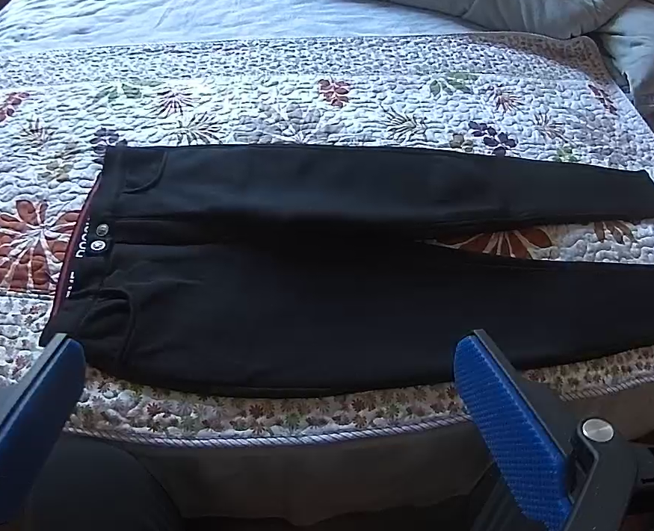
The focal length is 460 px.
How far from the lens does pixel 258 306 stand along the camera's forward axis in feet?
1.589

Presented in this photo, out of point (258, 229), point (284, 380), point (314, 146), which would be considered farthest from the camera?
point (314, 146)

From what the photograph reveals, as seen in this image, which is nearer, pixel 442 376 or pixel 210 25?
pixel 442 376

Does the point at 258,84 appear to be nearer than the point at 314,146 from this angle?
No

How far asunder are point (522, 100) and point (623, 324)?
0.480 meters

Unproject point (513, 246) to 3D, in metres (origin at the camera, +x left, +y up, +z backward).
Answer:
(-0.249, 0.019, -0.577)

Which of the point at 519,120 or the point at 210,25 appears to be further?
the point at 210,25

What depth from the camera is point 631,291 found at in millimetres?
541

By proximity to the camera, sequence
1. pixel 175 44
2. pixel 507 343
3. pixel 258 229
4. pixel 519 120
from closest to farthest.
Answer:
pixel 507 343 → pixel 258 229 → pixel 519 120 → pixel 175 44

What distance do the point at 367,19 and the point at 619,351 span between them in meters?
0.887

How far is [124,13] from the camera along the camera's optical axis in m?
0.956

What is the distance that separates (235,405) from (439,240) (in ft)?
1.048

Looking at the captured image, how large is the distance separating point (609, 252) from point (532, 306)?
0.615 ft

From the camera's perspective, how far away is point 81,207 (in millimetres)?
542

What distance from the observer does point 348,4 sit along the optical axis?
103.2 centimetres

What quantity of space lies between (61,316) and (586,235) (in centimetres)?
68.7

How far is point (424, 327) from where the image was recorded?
490 millimetres

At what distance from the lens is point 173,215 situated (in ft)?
1.775

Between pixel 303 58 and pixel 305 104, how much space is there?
180 millimetres

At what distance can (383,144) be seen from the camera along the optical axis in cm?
67.5

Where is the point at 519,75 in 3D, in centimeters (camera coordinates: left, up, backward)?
(-41.6, 38.2, -84.6)

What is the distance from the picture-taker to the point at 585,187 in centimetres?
64.8

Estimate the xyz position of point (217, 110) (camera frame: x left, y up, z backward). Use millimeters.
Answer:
(177, 252, -704)
